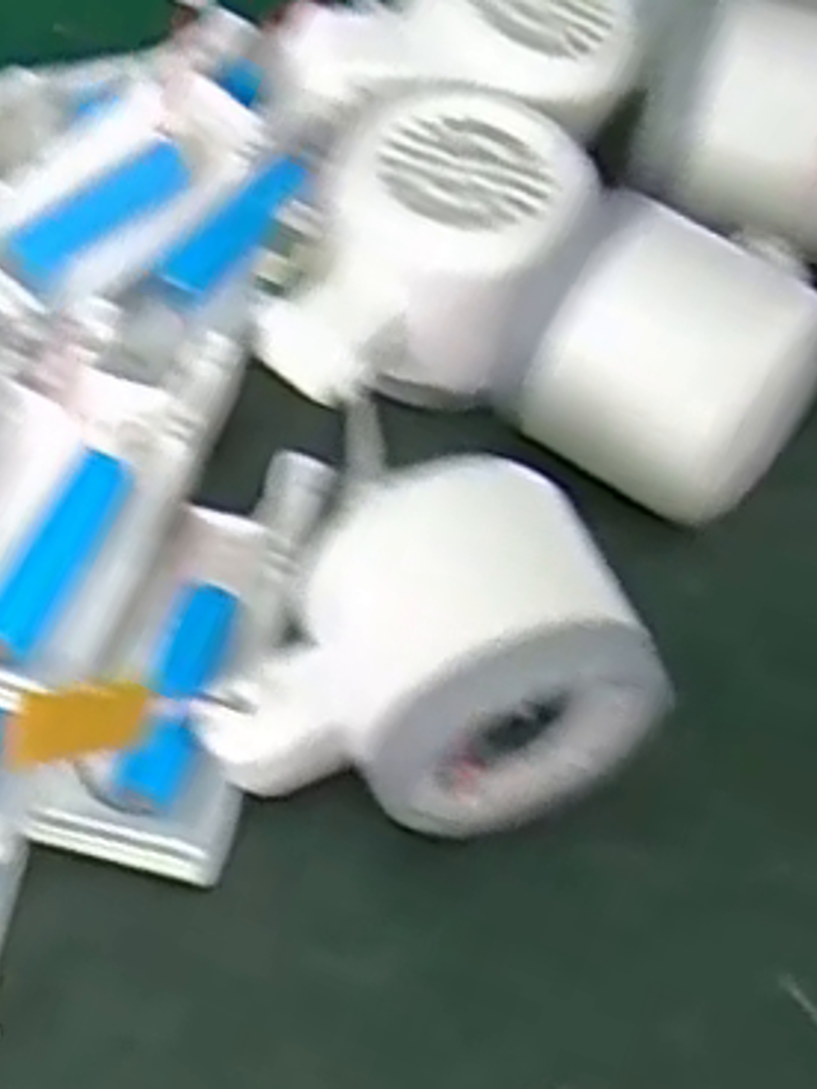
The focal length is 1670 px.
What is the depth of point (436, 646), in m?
0.30
